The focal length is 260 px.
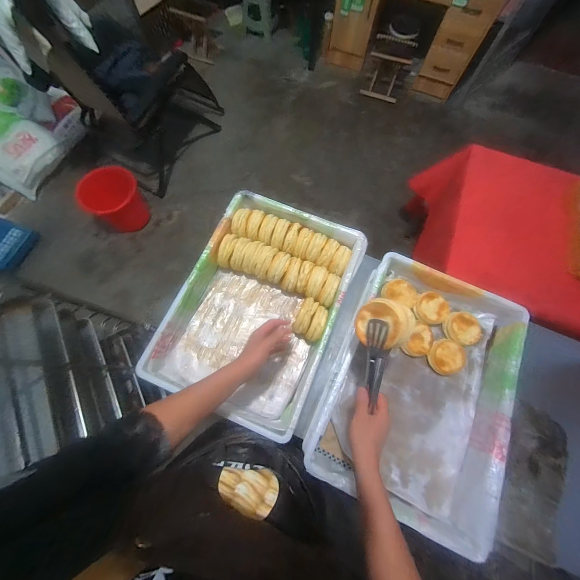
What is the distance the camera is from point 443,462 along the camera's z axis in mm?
702

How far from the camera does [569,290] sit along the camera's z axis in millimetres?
985

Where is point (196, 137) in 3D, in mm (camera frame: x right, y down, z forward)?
(-721, -1179, 2000)

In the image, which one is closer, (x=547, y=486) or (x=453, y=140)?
(x=547, y=486)

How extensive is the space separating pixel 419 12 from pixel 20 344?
10.029 feet

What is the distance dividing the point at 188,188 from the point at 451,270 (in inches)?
74.67

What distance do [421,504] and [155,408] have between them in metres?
0.656

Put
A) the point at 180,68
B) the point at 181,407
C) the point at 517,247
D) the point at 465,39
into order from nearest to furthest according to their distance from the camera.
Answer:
1. the point at 181,407
2. the point at 517,247
3. the point at 180,68
4. the point at 465,39

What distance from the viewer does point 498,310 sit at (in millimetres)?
745

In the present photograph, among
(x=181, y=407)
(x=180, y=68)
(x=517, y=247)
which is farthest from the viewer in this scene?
(x=180, y=68)

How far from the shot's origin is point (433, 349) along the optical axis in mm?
756

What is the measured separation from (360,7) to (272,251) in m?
2.444

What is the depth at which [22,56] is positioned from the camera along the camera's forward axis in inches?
40.54

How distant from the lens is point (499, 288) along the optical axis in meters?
1.074

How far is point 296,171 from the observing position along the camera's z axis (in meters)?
2.116

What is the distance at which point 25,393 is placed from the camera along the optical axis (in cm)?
77.1

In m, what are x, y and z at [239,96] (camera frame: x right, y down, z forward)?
(-0.402, -1.532, 2.042)

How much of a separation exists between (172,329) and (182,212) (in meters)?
1.409

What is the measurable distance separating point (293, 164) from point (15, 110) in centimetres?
192.6

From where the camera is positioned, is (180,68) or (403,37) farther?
(403,37)

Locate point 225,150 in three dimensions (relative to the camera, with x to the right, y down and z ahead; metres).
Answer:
(-0.522, -1.126, 2.087)

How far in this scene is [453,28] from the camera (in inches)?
73.45

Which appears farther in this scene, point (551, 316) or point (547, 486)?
point (551, 316)
